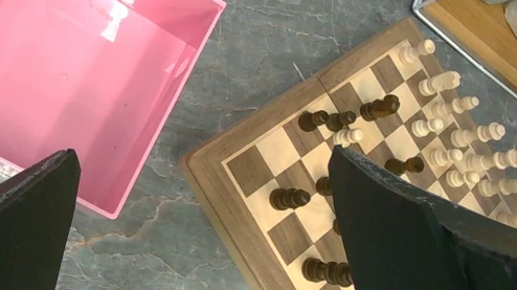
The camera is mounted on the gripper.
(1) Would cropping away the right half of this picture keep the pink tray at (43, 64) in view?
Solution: yes
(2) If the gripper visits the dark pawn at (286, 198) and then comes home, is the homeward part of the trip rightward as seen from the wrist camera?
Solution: no
